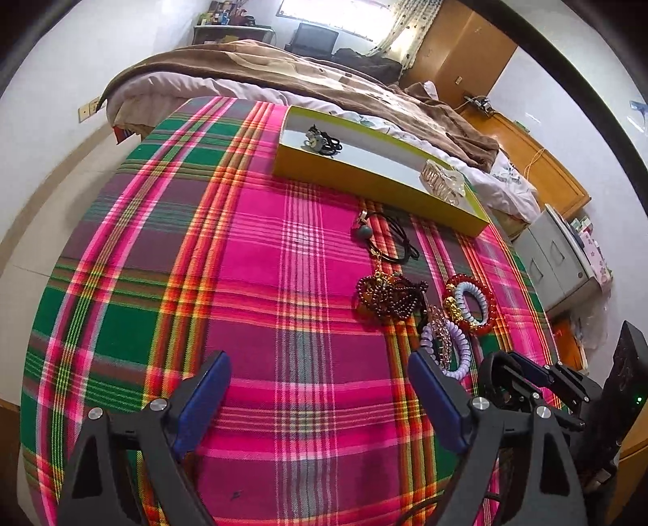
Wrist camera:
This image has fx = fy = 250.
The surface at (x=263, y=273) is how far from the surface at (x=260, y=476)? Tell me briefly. roughly 12.1 cm
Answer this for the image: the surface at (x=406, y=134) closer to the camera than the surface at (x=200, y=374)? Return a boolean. False
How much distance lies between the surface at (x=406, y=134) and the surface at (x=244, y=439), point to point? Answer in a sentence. I'd say 83.2 cm.
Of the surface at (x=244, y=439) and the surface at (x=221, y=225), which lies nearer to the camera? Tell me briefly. The surface at (x=244, y=439), by the look of it.
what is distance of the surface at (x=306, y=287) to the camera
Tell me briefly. 16.3 cm from the camera.
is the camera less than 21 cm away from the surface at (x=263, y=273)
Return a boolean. True
